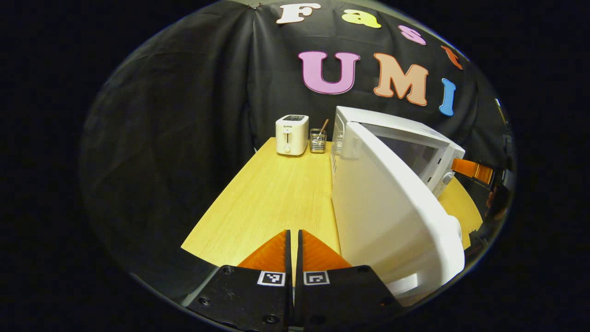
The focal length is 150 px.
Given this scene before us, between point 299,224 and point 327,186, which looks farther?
point 327,186

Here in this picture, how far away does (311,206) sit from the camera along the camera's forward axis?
391 millimetres

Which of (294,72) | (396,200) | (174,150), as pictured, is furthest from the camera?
(294,72)

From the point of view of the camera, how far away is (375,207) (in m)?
0.155

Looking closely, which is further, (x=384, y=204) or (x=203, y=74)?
(x=203, y=74)

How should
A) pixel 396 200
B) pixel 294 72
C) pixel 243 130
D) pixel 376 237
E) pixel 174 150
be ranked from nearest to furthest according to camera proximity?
pixel 396 200 < pixel 376 237 < pixel 174 150 < pixel 294 72 < pixel 243 130

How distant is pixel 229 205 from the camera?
36.7 cm

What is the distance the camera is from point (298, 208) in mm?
383

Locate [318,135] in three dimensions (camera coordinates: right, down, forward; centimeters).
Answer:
(11.7, -18.6, 70.7)

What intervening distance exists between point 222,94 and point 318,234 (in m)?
0.772

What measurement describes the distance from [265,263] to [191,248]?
29.1cm

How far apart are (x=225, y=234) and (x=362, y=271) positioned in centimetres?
31.7

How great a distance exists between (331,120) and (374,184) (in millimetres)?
697

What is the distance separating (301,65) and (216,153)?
69.3cm

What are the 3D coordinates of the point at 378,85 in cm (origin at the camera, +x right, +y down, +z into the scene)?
(42.7, -48.4, 54.2)

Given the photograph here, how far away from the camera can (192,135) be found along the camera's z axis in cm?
45.7

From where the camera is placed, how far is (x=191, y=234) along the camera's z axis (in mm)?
261

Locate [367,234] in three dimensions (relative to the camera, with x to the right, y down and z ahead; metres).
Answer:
(0.098, 0.101, 0.161)

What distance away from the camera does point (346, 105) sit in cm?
68.8

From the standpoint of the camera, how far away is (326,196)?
16.82 inches

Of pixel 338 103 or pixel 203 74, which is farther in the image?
pixel 338 103

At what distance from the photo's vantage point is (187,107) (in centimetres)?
39.6

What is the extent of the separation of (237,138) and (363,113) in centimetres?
67.4
